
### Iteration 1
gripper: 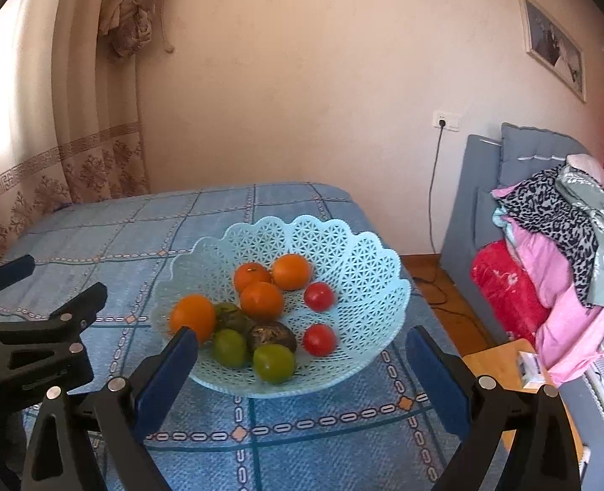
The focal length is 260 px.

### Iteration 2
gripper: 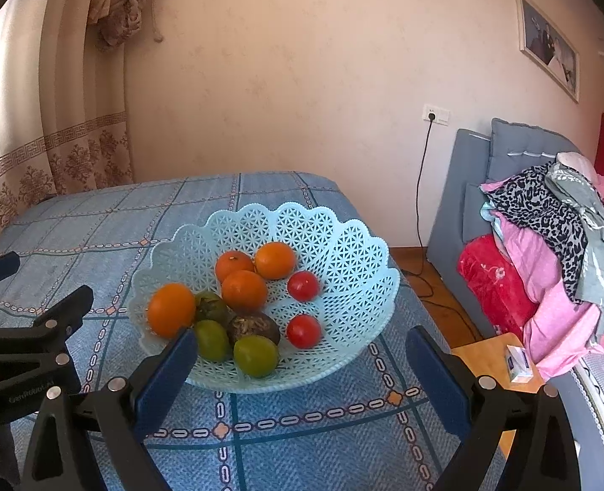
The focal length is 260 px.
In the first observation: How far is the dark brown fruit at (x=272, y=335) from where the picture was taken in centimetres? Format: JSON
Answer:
{"estimate_cm": 18.9}
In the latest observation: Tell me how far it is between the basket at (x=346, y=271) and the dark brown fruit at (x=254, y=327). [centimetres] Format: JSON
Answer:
{"estimate_cm": 10.4}
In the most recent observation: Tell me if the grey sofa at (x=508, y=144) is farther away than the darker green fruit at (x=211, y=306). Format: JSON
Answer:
{"estimate": true}
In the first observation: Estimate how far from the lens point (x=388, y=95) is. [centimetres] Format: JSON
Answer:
{"estimate_cm": 104.6}
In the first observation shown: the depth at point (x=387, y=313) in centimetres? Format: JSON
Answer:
{"estimate_cm": 19.1}
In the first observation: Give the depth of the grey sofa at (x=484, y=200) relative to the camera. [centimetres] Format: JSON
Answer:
{"estimate_cm": 110.4}
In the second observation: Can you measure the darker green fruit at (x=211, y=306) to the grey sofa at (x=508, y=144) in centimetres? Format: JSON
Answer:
{"estimate_cm": 152.6}
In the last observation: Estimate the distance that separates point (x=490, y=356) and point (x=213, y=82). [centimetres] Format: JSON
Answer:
{"estimate_cm": 148.9}
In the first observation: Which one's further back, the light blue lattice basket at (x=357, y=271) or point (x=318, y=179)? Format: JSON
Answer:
{"estimate": "point (x=318, y=179)"}
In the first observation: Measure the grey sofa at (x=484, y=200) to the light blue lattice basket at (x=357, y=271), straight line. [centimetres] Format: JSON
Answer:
{"estimate_cm": 126.8}
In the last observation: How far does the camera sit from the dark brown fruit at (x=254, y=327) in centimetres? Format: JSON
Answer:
{"estimate_cm": 17.9}
